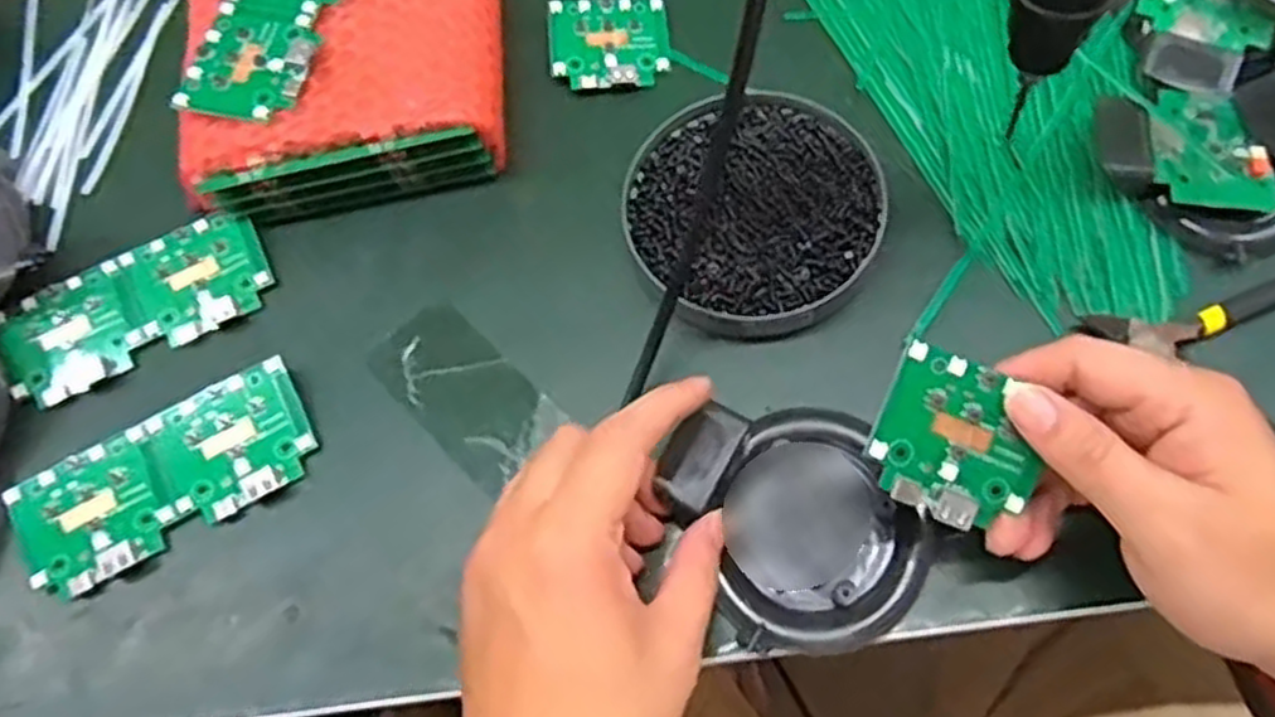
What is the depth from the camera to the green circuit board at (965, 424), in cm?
31.3
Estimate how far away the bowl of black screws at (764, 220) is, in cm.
41.1
